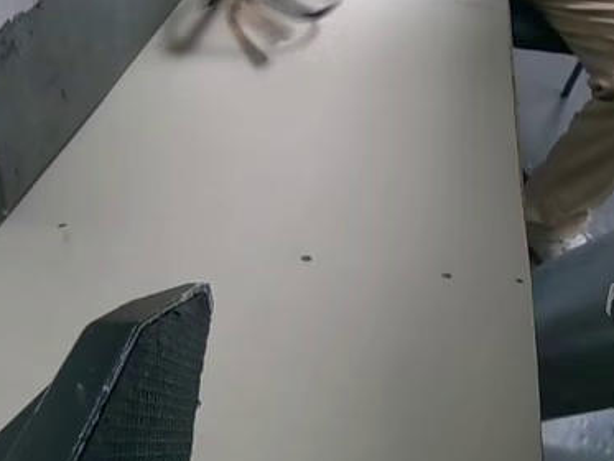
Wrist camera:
How much extra distance from the camera does the point at (494, 358) have compared with the point at (150, 428)?
78 mm

How much extra distance from the camera does the point at (399, 178) have compared with the point at (318, 346)?
45 mm

How much extra distance from the camera does the point at (196, 262) have compared with the point at (488, 435)?
30 mm

Depth to the point at (61, 48), please.
189 mm

distance the point at (150, 428) and the point at (318, 346)
80 mm

